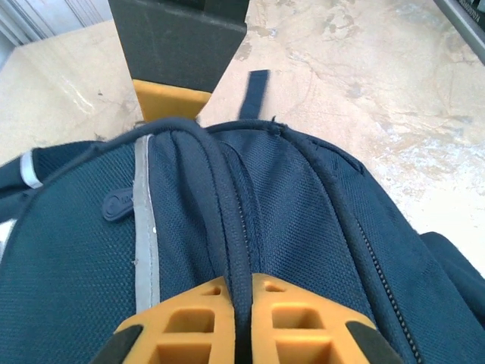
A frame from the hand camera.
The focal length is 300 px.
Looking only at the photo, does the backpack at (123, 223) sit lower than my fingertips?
No.

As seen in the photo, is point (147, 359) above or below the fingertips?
Point (147, 359) appears below the fingertips in the photo.

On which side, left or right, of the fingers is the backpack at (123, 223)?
The answer is left.

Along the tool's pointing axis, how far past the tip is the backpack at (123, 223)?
About 26 mm.

